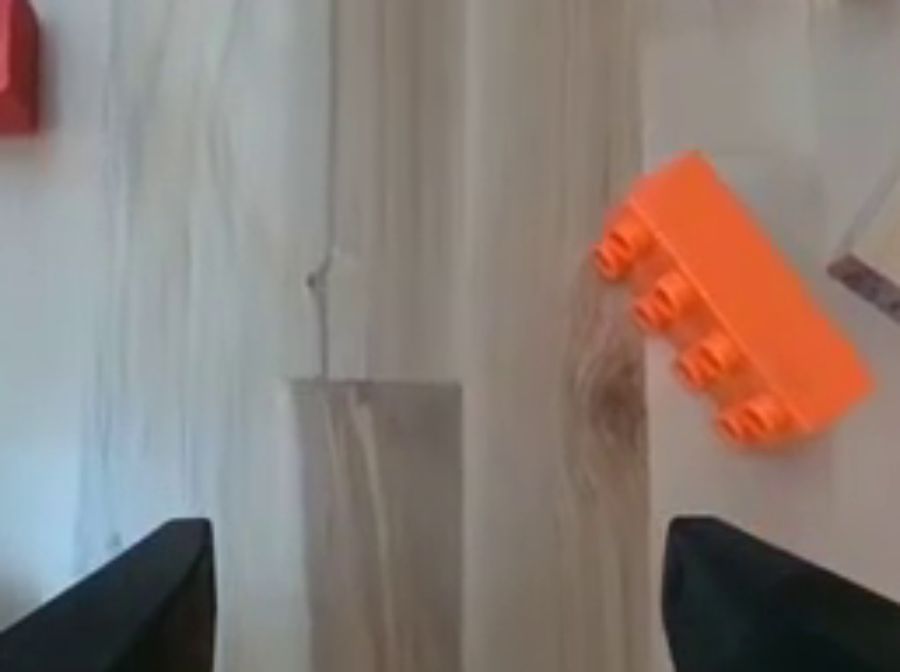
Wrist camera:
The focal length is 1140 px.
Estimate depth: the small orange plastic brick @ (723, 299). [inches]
9 inches

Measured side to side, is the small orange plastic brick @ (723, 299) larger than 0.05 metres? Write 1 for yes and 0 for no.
0

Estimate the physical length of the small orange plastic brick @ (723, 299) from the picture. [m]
0.06 metres

